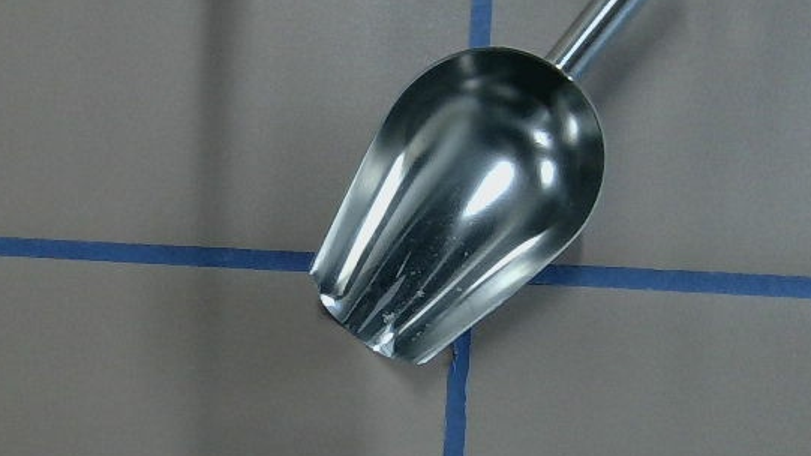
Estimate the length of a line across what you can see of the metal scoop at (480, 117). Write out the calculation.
Actual size ≈ 9.1 cm
Edges: (411, 83), (601, 178)
Size in pixels = √((601 - 411)² + (178 - 83)²) = 212 px
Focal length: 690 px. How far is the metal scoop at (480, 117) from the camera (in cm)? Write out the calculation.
Depth = focal length × actual size / size in pixels = 690 × 9.1 / 212 = 29.6 cm
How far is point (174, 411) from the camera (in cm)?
35.4
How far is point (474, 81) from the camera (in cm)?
30.1
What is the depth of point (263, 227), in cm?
34.9
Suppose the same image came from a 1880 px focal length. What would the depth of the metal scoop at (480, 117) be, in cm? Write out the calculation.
Depth = focal length × actual size / size in pixels = 1880 × 9.1 / 212 = 80.7 cm
